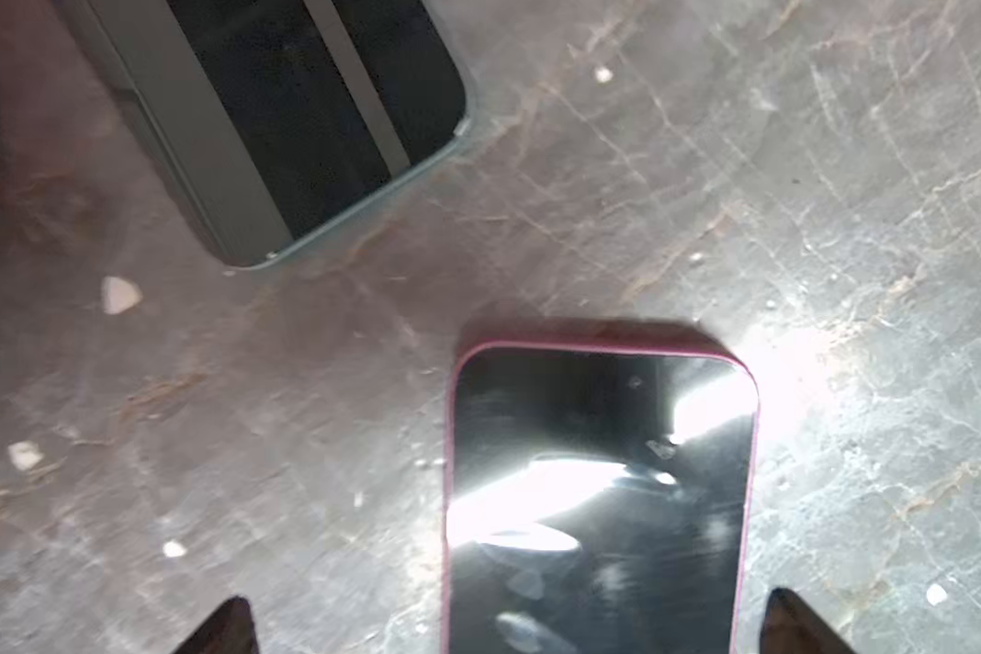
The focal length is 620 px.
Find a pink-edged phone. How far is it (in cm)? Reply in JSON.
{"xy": [598, 441], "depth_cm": 14.4}
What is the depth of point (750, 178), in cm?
14.4
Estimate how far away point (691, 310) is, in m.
0.15
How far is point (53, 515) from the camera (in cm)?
16.1
